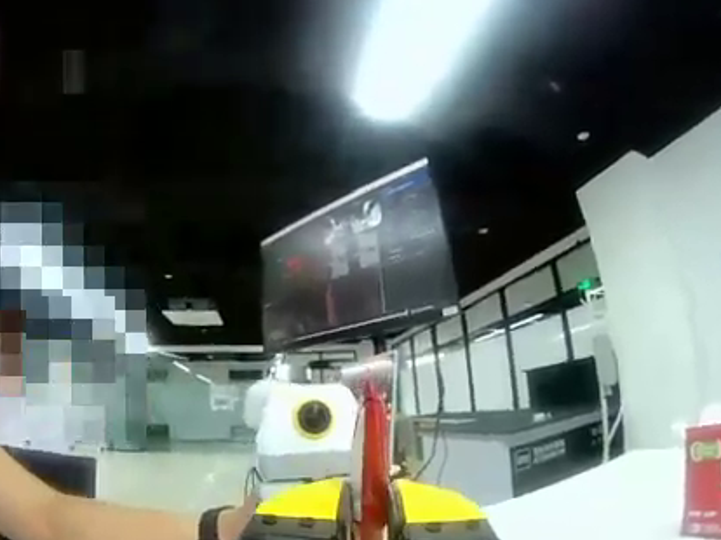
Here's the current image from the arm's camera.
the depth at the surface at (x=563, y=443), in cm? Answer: 201.2 centimeters
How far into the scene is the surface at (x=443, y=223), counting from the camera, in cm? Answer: 74.7 centimeters
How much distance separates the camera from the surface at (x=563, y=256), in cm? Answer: 367.6 centimeters
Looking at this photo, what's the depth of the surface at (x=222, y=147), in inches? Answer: 91.2 inches
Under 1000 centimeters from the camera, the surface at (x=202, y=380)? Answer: yes
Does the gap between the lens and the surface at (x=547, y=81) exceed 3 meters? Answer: no
